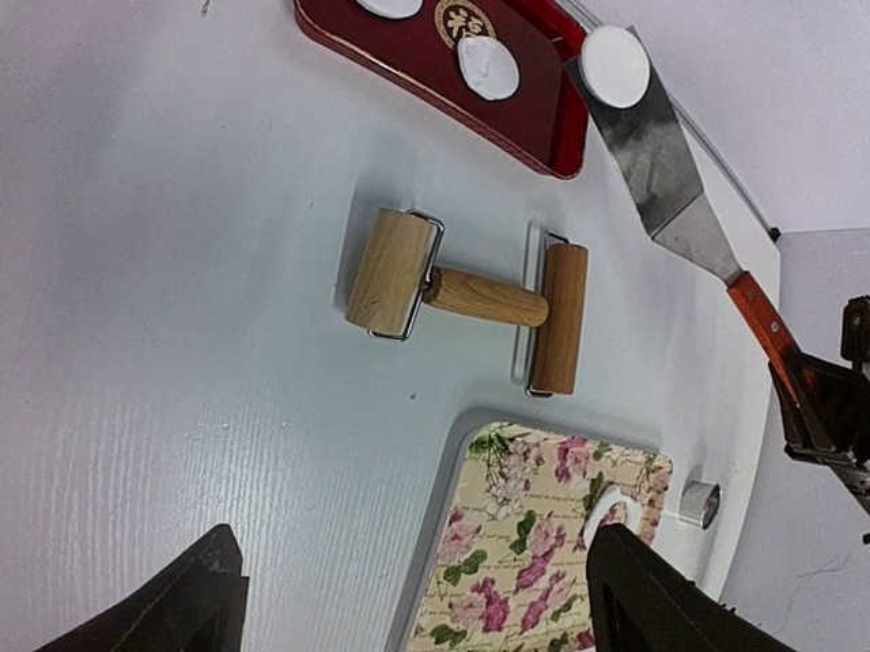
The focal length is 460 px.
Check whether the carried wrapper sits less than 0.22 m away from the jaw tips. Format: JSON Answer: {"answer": false}
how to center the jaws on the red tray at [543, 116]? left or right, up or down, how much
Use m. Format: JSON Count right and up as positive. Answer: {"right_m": 0.092, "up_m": 0.088}
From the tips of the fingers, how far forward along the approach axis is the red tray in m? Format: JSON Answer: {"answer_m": 0.306}
